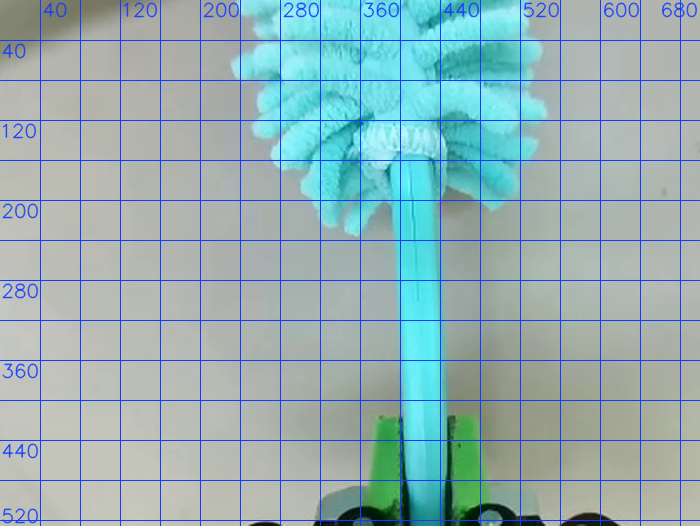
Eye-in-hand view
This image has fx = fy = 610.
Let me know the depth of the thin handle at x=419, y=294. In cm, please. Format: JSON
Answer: {"answer_cm": 12.1}
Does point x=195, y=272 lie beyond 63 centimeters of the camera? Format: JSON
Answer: {"answer": false}
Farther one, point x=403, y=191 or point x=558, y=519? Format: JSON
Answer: {"answer": "point x=558, y=519"}
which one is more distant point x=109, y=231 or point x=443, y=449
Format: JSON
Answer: {"answer": "point x=109, y=231"}
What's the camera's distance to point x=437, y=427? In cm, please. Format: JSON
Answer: {"answer_cm": 11.8}
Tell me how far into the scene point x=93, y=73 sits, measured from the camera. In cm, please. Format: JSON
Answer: {"answer_cm": 27.9}
